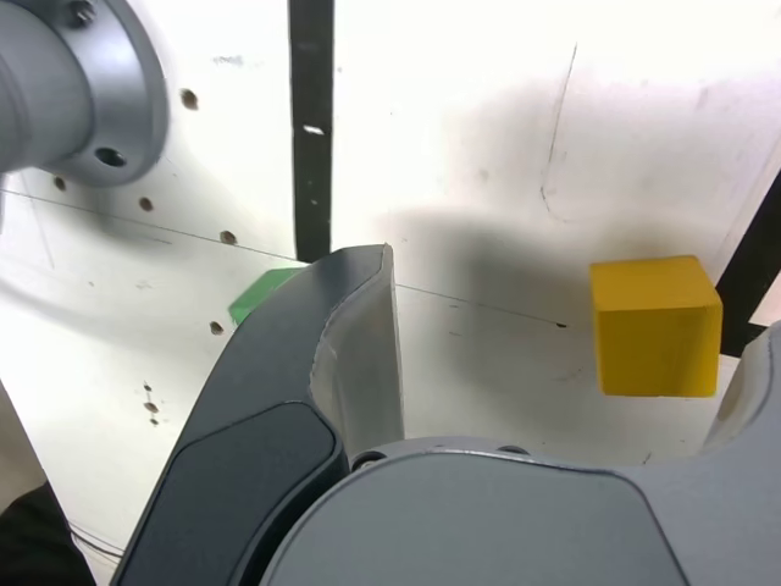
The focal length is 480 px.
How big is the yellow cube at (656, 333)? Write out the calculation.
Real span: about 5.4 cm
Endpoints: (656, 259), (656, 396)
Apparent span = 396 - 259 = 137 px
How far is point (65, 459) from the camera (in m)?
0.447
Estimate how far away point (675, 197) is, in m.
0.182
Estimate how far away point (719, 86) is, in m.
0.161
